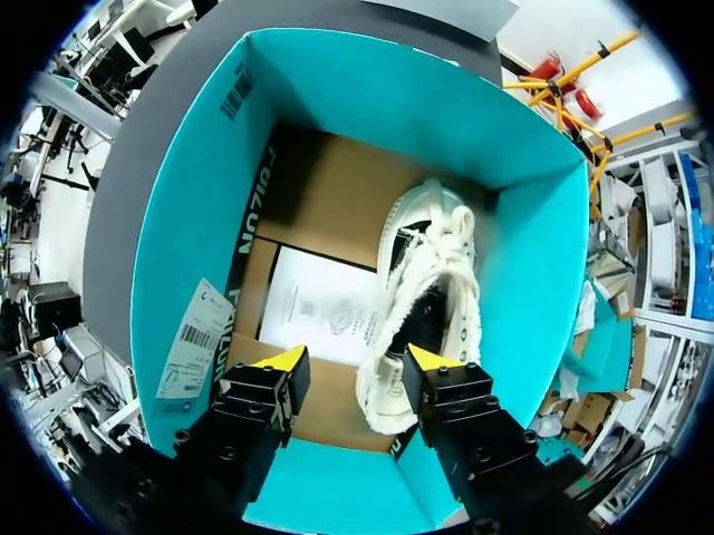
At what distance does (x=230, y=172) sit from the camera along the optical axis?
158 millimetres

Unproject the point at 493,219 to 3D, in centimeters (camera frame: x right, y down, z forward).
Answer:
(15.4, -5.2, 23.4)

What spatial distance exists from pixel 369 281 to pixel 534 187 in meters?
0.203

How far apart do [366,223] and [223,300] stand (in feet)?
0.548

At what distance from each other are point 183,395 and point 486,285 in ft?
1.029

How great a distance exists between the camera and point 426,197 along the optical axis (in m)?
0.203

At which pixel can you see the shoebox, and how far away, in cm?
[196, 222], 13.6 cm

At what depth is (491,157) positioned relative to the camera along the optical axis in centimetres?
18.7

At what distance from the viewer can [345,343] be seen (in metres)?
0.253

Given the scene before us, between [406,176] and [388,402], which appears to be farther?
[406,176]

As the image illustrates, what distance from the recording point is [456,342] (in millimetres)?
179

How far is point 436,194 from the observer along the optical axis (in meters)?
0.201

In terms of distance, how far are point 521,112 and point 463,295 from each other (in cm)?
15.2

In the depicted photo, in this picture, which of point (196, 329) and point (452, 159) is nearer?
point (196, 329)

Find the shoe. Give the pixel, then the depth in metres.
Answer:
(430, 283), 0.169 metres

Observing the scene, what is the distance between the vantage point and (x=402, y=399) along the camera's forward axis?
21.5 cm

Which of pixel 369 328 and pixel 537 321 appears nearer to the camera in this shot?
pixel 537 321

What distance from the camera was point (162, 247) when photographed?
10.7 centimetres

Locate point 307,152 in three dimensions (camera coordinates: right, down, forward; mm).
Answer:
(-58, -127, 242)
